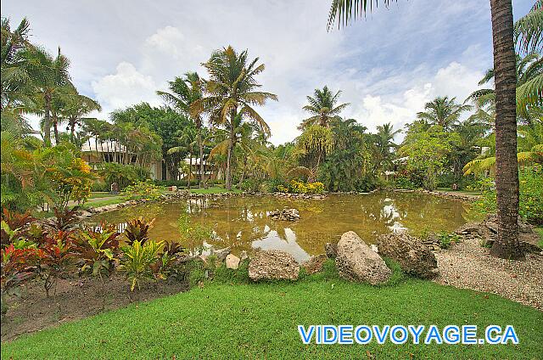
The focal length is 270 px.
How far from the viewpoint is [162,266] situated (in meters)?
4.01

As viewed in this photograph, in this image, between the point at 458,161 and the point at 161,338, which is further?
the point at 458,161

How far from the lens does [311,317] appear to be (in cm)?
300

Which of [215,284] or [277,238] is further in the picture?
[277,238]

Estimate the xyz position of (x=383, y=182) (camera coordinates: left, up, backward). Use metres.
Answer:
(-10.17, -0.27, -24.62)

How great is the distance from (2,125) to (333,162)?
2070 centimetres

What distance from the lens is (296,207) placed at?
13.9 meters

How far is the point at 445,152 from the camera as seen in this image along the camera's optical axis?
23.4 m

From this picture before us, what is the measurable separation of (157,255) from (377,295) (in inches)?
140

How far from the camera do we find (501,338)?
2703 millimetres

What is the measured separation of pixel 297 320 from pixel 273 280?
1198 millimetres

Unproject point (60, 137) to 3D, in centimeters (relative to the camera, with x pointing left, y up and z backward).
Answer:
(1560, 317, -1998)

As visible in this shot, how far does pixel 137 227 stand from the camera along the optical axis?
14.3ft

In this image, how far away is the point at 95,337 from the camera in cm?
265

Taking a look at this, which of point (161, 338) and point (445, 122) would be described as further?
point (445, 122)

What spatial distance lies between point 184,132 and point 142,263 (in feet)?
75.0

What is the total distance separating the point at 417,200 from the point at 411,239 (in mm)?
14337

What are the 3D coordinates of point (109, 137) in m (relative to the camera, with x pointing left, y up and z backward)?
(12.72, 3.35, -21.14)

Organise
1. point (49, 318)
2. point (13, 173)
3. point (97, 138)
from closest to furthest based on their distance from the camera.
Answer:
1. point (13, 173)
2. point (49, 318)
3. point (97, 138)

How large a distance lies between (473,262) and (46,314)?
256 inches

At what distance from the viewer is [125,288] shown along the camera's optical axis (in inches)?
152

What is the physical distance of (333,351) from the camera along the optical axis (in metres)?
2.53

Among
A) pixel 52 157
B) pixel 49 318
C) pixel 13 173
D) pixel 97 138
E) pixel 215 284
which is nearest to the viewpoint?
pixel 13 173
